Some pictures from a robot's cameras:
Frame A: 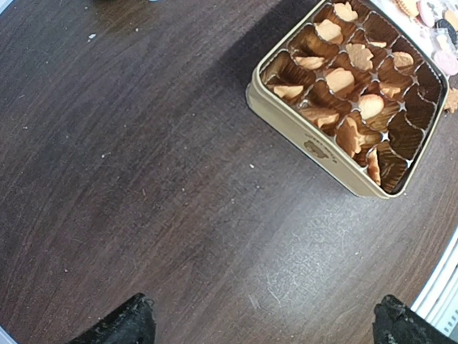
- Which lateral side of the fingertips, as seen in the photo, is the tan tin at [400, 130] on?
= right
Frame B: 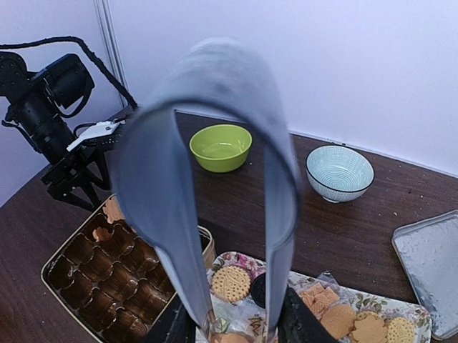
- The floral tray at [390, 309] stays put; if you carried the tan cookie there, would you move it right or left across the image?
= right
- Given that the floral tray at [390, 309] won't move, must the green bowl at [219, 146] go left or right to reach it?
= right
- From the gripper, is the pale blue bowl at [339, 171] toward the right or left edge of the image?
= right
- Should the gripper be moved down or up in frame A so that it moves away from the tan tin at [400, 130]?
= down
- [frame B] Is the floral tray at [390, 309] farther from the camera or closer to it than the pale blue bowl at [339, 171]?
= closer
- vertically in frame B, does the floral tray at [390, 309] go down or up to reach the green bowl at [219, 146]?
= up
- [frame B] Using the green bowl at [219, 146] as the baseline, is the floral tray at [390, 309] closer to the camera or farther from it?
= closer
